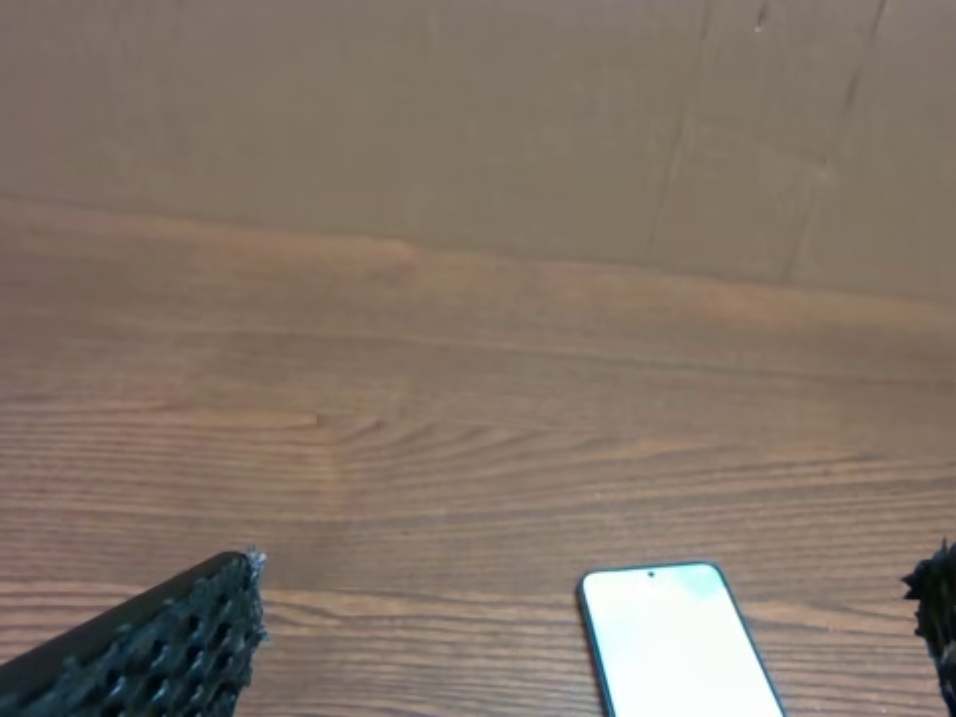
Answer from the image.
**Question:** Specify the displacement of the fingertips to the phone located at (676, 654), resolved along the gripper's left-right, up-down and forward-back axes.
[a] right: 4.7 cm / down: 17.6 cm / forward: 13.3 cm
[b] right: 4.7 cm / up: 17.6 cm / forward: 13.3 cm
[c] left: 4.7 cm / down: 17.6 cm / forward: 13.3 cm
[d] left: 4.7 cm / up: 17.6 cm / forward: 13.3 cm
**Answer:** a

